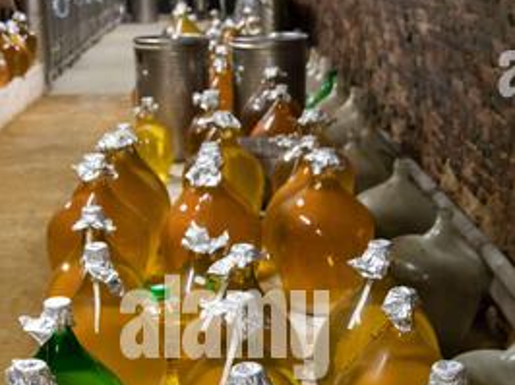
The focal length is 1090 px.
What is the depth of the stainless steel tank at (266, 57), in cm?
432.4
